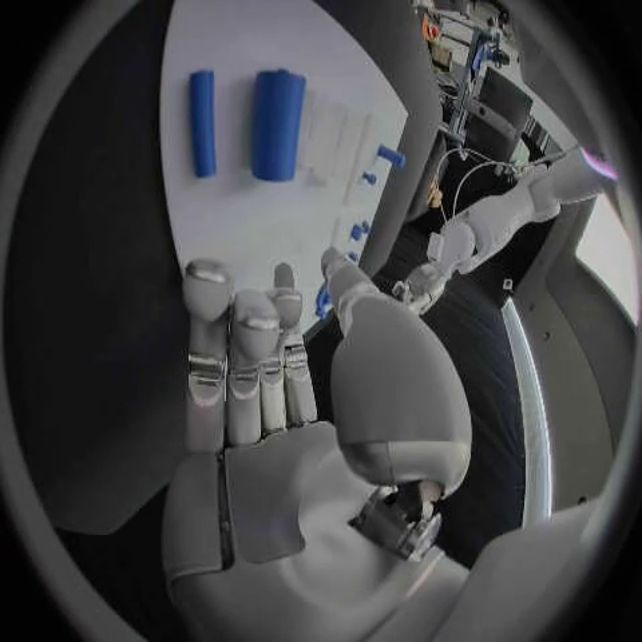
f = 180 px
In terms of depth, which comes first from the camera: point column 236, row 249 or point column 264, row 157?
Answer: point column 264, row 157
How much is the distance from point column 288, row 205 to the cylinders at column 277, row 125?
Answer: approx. 82 mm
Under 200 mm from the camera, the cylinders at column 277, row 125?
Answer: yes
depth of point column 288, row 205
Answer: approx. 162 mm
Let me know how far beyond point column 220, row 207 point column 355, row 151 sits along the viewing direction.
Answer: approx. 77 mm
